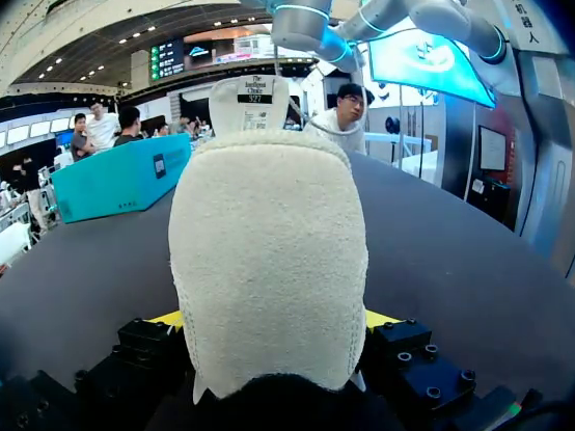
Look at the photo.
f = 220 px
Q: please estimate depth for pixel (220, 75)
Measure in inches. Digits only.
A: 211.0
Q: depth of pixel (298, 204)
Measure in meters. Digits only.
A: 0.058
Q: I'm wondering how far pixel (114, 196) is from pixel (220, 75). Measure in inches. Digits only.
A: 263.7
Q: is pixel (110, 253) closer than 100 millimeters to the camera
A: No.
